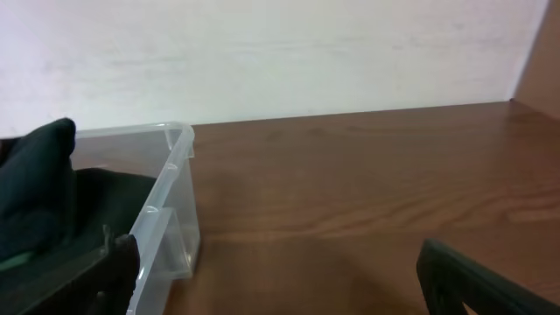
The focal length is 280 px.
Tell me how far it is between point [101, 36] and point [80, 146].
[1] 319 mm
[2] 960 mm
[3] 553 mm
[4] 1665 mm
1
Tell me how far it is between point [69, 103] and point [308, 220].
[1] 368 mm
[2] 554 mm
2
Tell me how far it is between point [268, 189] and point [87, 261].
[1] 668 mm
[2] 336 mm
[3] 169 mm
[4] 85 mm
2
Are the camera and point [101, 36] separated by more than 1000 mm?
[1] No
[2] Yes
1
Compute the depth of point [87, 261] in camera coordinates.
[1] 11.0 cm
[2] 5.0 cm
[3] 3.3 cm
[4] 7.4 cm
4
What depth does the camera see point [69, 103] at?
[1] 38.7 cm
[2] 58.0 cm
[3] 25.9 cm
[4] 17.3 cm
2
